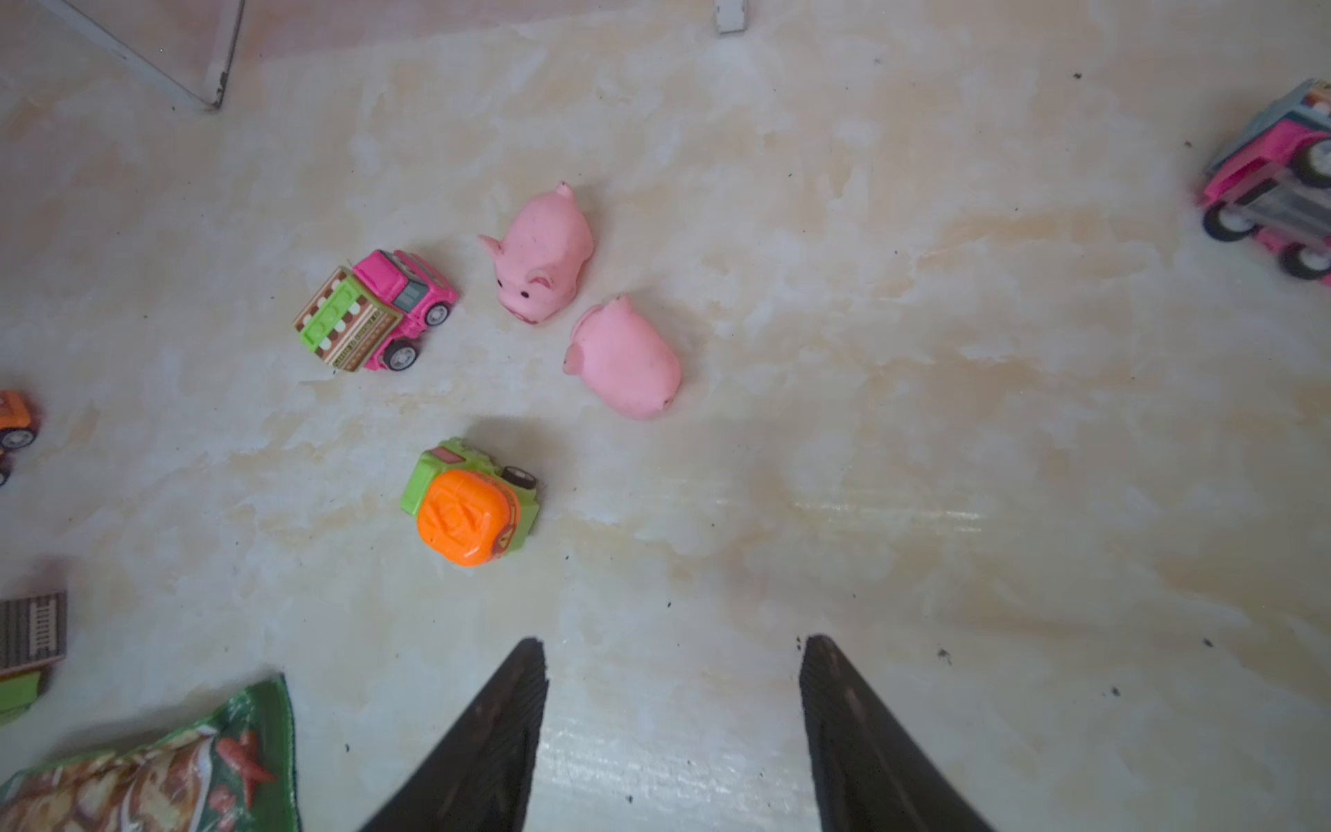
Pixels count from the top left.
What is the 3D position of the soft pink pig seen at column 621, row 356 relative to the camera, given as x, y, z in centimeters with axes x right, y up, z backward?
(-1.7, 1.2, -15.9)

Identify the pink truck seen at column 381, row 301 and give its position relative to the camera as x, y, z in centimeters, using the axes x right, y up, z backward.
(-11.1, 3.3, -17.8)

